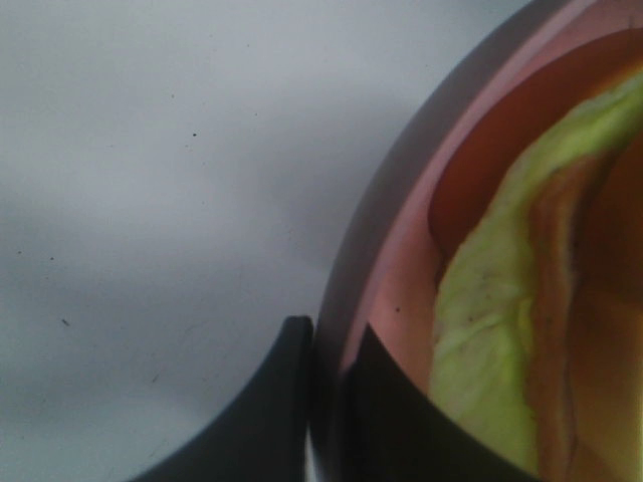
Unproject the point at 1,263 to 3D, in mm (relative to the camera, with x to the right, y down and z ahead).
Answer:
(-128, 17, 204)

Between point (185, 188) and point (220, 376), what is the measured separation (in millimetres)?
106

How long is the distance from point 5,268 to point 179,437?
0.413 ft

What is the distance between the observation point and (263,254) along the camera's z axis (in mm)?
261

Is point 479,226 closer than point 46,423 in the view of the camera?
Yes

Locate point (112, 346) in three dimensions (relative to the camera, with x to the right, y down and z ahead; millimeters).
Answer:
(-97, 59, 236)

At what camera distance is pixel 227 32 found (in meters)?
0.221

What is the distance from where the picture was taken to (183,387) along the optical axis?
260 mm

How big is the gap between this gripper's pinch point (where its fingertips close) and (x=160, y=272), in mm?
139

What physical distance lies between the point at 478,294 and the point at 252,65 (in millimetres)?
164

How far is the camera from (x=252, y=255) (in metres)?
0.258

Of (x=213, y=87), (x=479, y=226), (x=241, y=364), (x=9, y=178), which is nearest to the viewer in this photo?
(x=479, y=226)

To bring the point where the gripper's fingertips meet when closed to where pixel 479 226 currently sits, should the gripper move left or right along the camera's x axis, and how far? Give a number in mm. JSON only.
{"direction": "right", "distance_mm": 33}

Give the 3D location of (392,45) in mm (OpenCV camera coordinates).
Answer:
(37, -92, 264)

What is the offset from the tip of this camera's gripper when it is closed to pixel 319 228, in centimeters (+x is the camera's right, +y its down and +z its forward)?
(-0.1, -2.7, 15.4)

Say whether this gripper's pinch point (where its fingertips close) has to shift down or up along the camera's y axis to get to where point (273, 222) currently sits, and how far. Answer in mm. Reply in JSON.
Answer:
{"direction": "up", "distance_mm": 31}

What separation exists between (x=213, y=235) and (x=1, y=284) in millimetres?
88

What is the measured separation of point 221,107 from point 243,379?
147mm

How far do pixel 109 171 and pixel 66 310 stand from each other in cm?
6.4

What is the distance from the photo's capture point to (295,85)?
243 mm

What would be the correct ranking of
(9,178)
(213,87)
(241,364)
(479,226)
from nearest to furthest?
(479,226)
(9,178)
(213,87)
(241,364)

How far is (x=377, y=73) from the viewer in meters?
0.264

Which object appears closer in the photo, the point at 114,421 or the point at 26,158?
the point at 26,158

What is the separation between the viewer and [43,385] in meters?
0.225

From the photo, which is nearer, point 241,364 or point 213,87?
point 213,87

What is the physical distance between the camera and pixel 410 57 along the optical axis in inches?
10.69

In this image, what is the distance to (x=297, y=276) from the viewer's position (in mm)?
276
